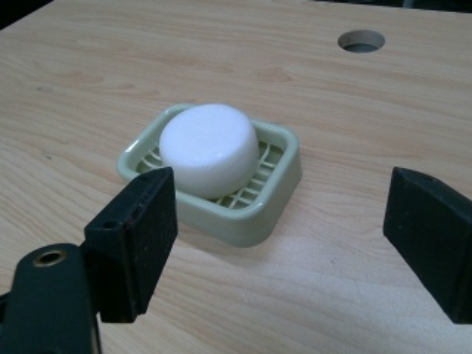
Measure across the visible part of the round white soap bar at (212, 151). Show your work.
Physical span: about 6.6 cm
Edges: (187, 110), (235, 190)
Span in pixels = sqrt((235 - 187)^2 + (190 - 110)^2) = 93 px
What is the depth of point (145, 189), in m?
0.082
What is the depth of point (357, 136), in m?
0.262
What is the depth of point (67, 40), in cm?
45.5
